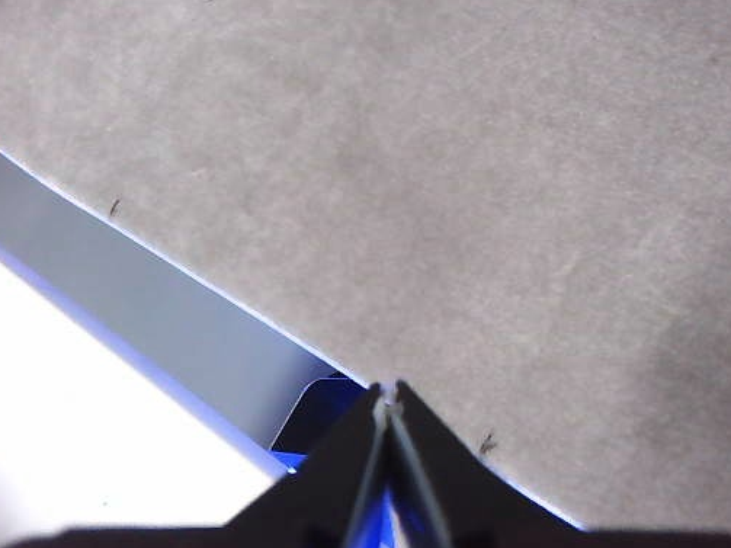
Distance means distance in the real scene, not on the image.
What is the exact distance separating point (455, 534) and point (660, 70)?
0.750 ft

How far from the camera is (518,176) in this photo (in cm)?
25.8

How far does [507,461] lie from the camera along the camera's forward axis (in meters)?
0.237

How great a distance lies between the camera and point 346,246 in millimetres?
282

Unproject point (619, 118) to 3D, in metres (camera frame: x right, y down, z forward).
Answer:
(0.097, -0.059, 0.246)

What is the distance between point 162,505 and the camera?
0.951 feet

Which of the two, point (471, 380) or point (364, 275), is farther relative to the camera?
point (364, 275)

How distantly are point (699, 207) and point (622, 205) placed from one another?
26mm

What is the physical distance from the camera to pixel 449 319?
0.843ft

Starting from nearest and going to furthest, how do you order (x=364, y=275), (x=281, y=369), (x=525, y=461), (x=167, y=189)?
(x=525, y=461) → (x=364, y=275) → (x=167, y=189) → (x=281, y=369)

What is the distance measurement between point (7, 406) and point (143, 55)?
0.193 m

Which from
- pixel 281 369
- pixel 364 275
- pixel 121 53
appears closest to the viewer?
pixel 364 275

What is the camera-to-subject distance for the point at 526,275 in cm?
24.8

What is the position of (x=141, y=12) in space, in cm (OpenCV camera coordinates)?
(-12.0, -14.1, 36.0)

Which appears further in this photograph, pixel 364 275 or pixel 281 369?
pixel 281 369

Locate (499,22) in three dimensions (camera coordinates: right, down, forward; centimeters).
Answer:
(5.6, -10.6, 27.5)

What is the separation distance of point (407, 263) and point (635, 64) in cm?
11.7

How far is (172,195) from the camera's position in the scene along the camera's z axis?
0.325 metres

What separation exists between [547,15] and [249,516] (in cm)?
25.1

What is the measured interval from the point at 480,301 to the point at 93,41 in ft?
0.873

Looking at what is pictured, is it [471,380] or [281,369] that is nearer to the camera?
[471,380]

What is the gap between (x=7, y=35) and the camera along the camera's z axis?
1.314 ft

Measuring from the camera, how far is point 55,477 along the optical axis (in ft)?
1.035
